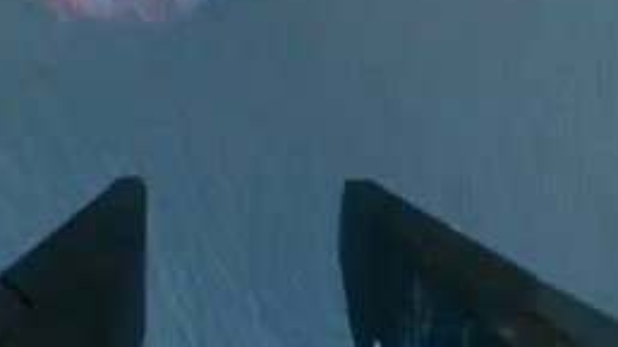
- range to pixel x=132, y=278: 9.0cm
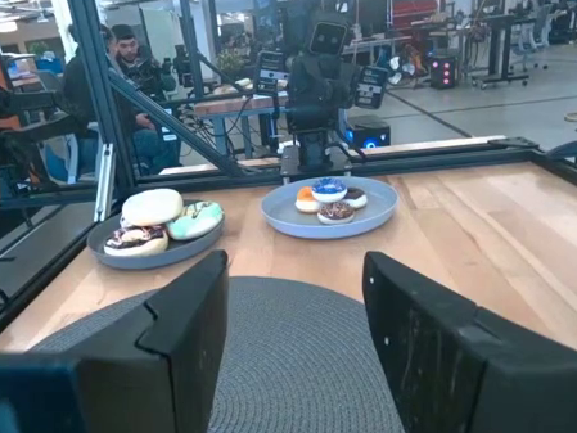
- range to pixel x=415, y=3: 388.7cm
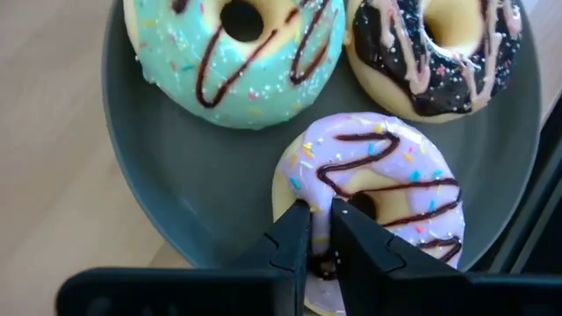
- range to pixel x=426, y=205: 11.3cm
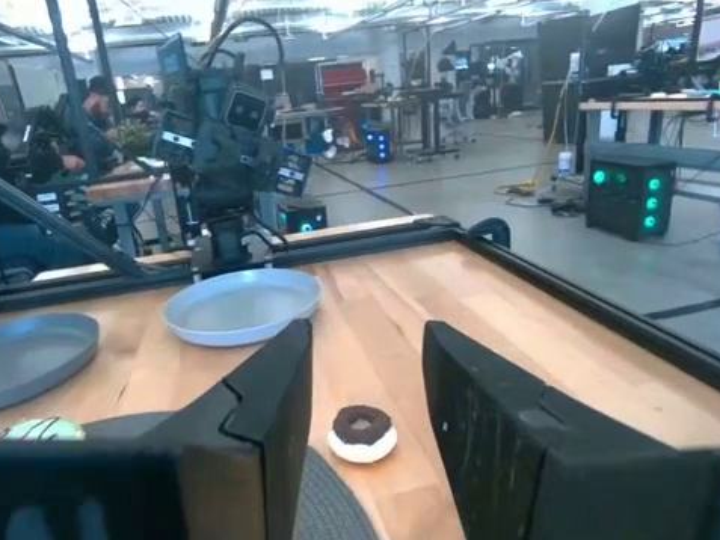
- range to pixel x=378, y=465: 34.1cm
